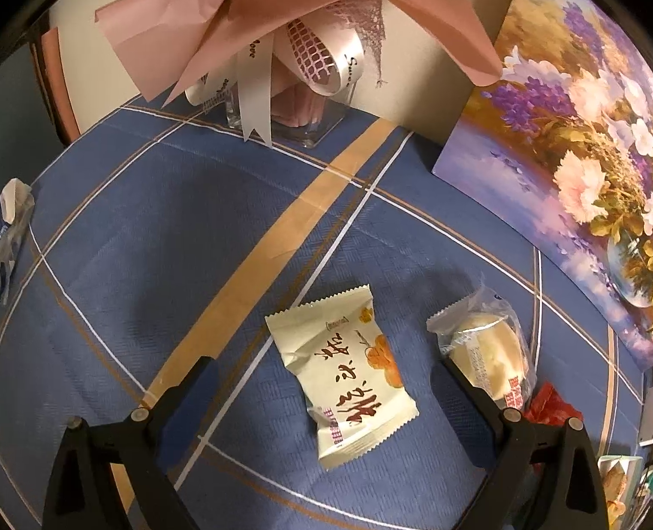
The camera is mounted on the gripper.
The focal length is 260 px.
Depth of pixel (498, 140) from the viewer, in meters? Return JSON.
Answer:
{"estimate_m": 0.197}
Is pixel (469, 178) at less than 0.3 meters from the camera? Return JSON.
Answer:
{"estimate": true}
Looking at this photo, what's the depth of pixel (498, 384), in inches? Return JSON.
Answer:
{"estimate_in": 4.3}
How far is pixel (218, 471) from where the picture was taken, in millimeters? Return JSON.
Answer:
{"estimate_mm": 102}
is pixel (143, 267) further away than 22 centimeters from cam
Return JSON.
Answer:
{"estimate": false}
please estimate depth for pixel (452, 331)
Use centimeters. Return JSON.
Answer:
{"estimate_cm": 12.4}
